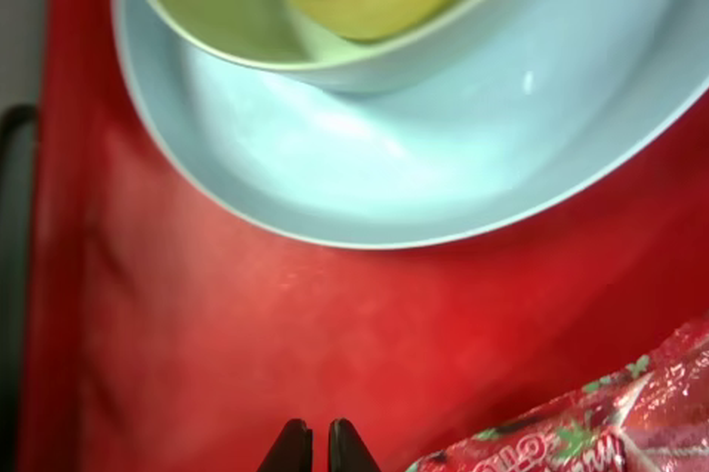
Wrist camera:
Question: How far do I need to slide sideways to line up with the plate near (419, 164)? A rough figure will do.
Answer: Right by 3 cm.

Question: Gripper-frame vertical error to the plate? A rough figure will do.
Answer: Up by 4 cm.

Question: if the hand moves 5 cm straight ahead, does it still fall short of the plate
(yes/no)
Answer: Yes.

